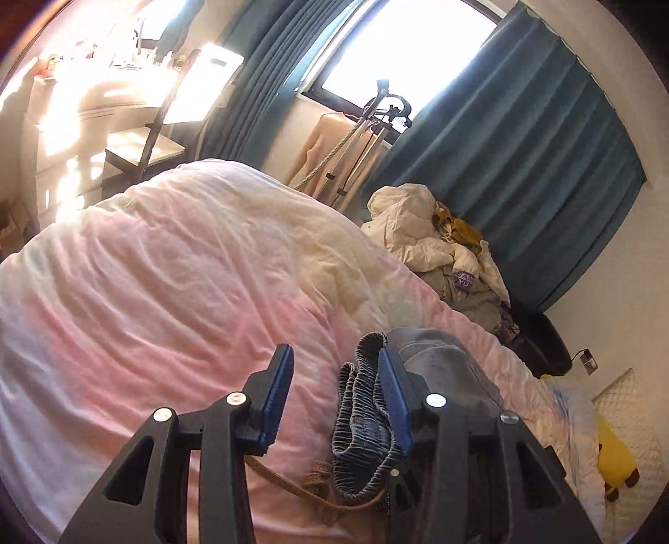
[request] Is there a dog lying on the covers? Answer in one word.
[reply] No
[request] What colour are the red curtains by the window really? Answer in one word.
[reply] Blue
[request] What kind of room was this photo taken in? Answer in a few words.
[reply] A bedroom
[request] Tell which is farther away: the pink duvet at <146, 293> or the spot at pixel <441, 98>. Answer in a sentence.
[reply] Between the pink duvet at <146, 293> and the spot at pixel <441, 98>, the one lying at greater depth is the spot at pixel <441, 98>.
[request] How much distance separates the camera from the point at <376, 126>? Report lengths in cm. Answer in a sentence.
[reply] The point at <376, 126> has a depth from the camera of 106 centimetres.
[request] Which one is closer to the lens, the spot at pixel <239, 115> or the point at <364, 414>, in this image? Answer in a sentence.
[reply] Between the spot at pixel <239, 115> and the point at <364, 414>, the lens is nearest to the point at <364, 414>.
